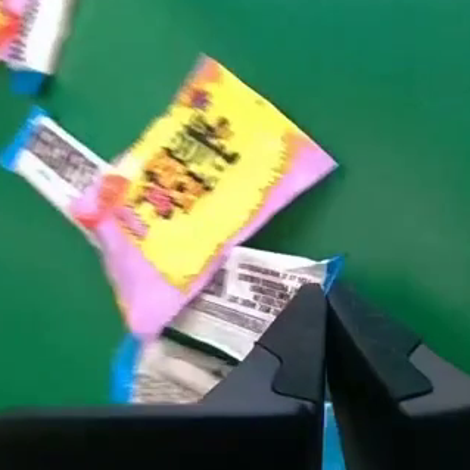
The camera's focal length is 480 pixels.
the yellow-and-pink packet at [202, 177] how wide
I need it in inches. No need to be exact.

3

between the yellow-and-pink packet at [202, 177] and the white-blue candy bar at [242, 293] which is further from camera

yellow-and-pink packet

